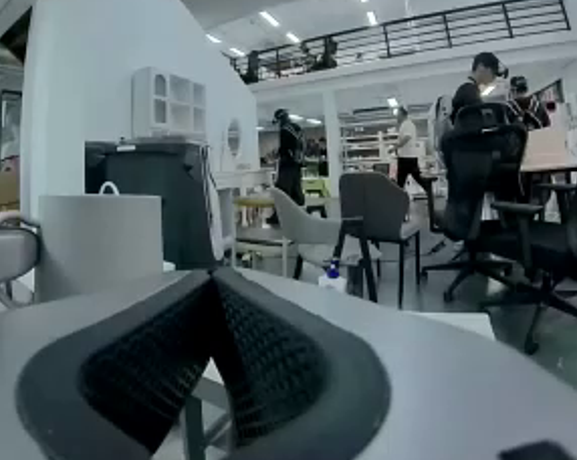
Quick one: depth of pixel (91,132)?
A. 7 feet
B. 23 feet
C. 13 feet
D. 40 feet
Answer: A.
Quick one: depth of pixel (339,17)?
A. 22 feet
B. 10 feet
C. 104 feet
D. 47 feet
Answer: A.
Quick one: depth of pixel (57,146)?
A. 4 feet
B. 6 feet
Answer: A.
